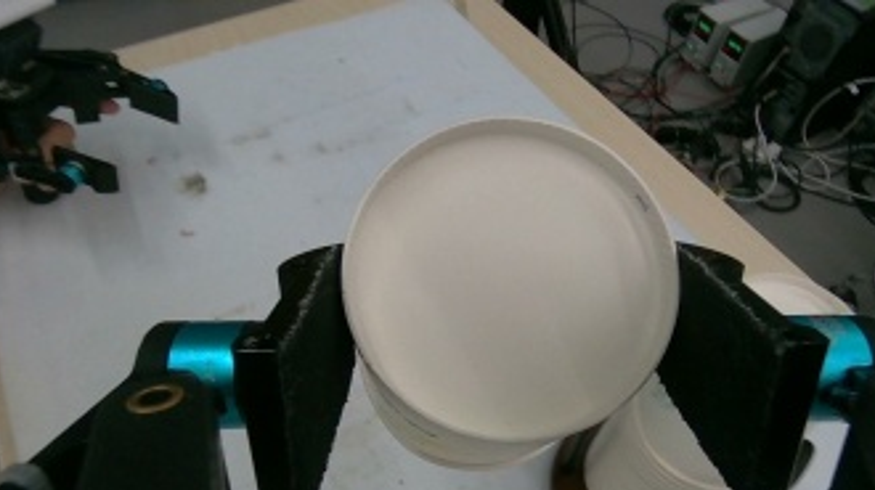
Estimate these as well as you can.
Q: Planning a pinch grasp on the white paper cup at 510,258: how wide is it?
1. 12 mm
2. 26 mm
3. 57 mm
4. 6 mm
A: 3
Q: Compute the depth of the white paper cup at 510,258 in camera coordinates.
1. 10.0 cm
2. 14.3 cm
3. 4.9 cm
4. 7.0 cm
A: 1
